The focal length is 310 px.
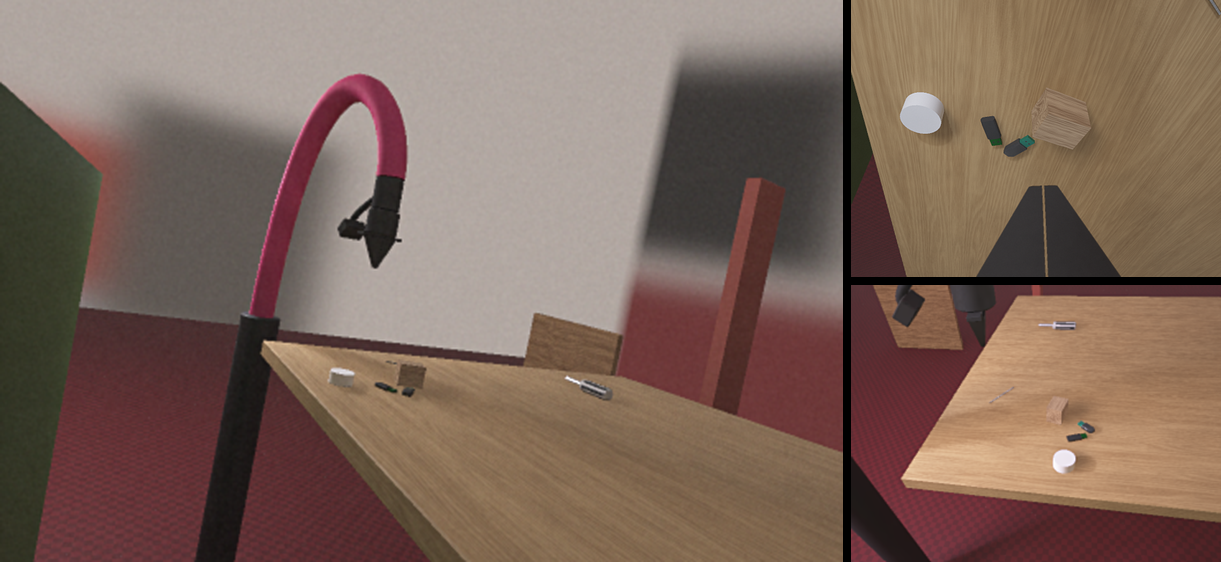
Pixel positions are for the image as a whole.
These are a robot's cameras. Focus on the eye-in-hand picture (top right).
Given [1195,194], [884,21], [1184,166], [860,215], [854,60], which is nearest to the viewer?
[884,21]

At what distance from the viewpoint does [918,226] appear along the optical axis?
495 millimetres

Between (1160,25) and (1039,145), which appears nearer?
(1160,25)

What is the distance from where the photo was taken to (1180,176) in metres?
0.418

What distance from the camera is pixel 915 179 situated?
1.327ft

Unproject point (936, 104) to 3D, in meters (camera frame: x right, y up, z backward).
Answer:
(-0.095, 0.033, -0.301)

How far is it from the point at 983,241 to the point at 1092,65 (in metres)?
0.381

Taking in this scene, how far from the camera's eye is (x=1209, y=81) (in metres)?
0.303

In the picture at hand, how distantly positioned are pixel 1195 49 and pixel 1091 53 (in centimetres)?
9.2

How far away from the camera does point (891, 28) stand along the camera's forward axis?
9.95 inches

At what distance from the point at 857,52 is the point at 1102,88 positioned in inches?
8.72

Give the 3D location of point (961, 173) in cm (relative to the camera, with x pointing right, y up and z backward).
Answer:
(-9.3, -4.4, -39.7)

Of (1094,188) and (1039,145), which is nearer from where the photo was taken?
(1039,145)

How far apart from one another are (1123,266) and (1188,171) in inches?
12.94

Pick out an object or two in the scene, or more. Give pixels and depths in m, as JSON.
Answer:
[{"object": "plug", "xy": [991, 130], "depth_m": 0.332}, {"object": "block", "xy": [1060, 119], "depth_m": 0.282}, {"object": "cap", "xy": [922, 113], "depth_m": 0.295}]

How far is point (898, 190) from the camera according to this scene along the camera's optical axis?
42.2 cm

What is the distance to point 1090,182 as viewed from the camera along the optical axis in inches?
16.57

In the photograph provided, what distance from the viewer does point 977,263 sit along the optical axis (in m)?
0.613
